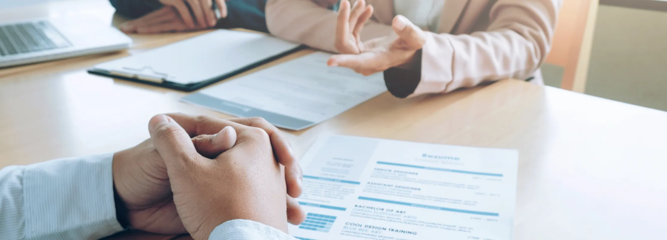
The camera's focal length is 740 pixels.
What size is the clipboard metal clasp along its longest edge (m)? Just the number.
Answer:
0.10
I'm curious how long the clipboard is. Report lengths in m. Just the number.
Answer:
0.38
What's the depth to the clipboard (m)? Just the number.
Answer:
1.35
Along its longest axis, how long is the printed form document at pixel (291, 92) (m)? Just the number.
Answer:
0.32
